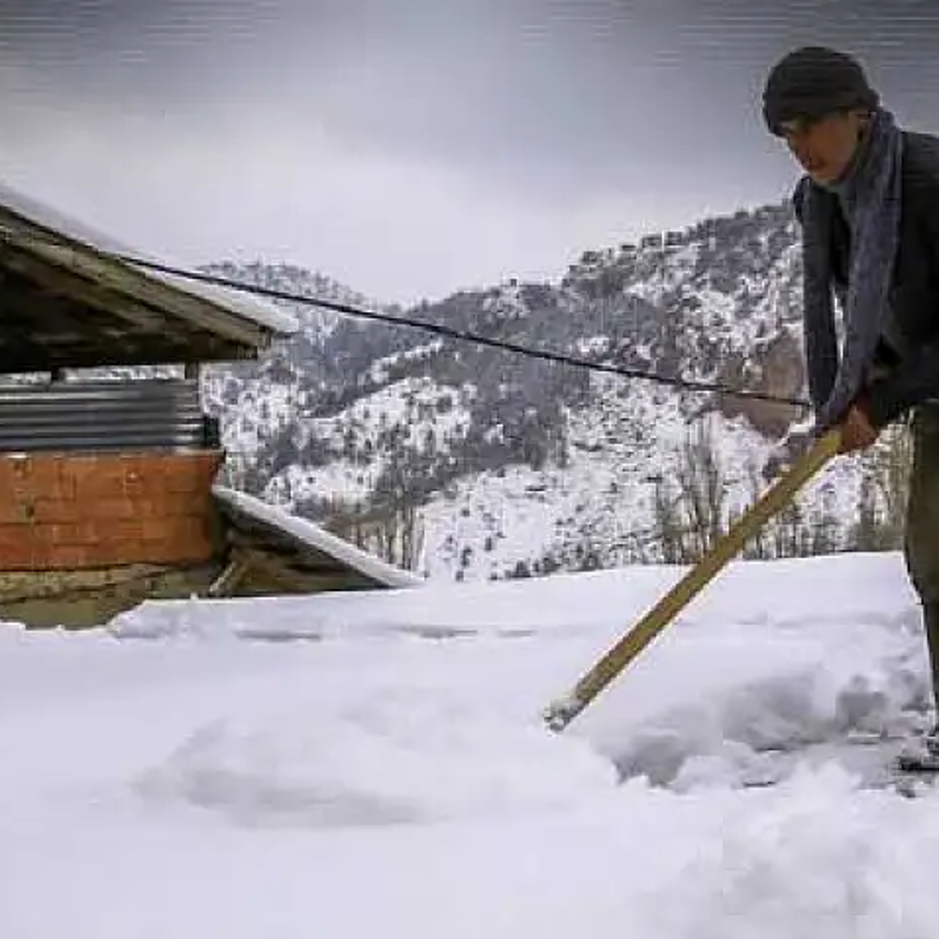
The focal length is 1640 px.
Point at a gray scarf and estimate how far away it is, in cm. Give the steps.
Position in the image: (865, 266)
Opposite edges: (824, 429), (881, 107)
Span in the image = sqrt((881 - 824)^2 + (429 - 107)^2) = 327 px
True span: about 74.3 cm
Distance = focal length * true span / span in the image = 1640 * 74.3 / 327 = 372.6 cm
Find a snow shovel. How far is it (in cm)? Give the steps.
Position in the image: (692, 580)
Opposite edges: (549, 727), (841, 433)
Span in the image = sqrt((841 - 549)^2 + (727 - 433)^2) = 414 px
True span: about 100.5 cm
Distance = focal length * true span / span in the image = 1640 * 100.5 / 414 = 398.1 cm
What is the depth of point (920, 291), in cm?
387.7
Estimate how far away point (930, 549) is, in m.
4.162
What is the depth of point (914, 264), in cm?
384.3
